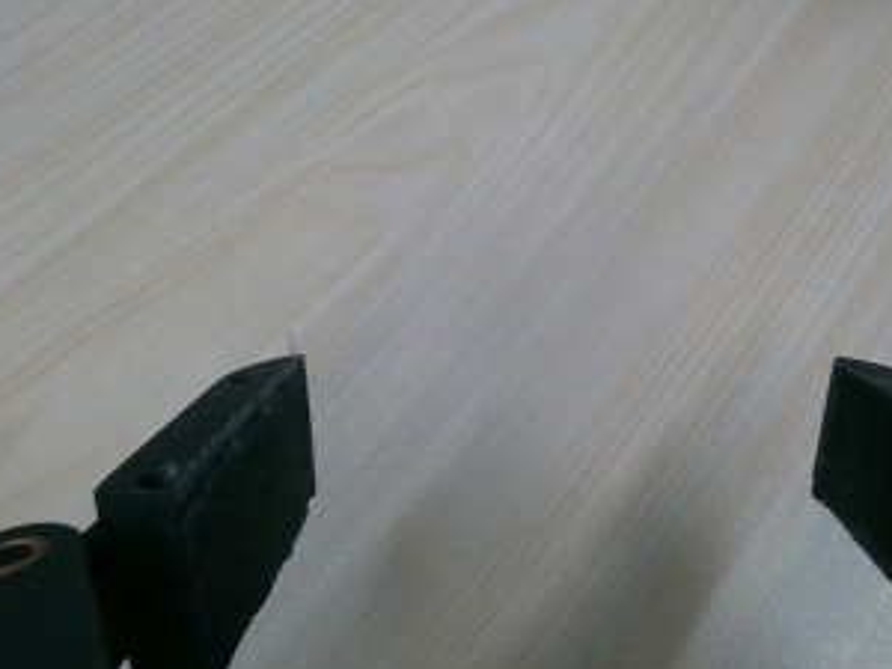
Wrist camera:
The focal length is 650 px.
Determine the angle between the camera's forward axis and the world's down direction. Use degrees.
about 27°
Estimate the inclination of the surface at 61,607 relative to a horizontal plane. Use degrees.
about 45°
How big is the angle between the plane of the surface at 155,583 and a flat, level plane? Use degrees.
about 37°
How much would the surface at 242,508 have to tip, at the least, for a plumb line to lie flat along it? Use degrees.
about 4°
